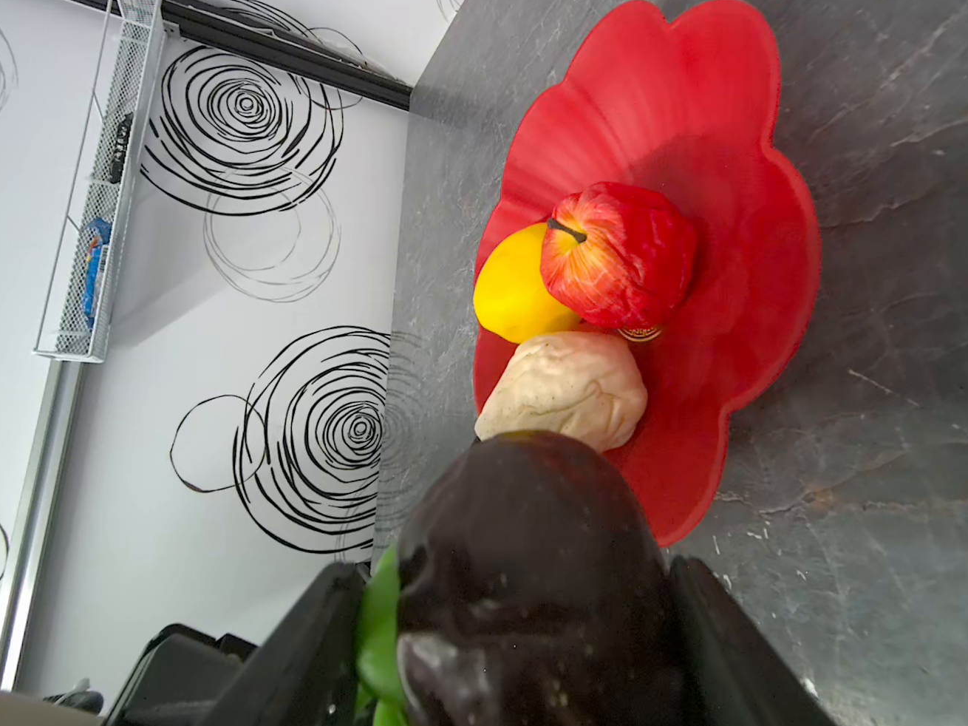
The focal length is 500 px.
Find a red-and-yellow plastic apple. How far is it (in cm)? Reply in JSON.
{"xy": [618, 245], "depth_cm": 22.0}
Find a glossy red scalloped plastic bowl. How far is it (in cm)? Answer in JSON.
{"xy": [658, 115], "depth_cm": 27.2}
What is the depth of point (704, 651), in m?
0.07
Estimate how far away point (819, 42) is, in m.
0.21
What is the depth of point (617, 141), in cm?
30.4
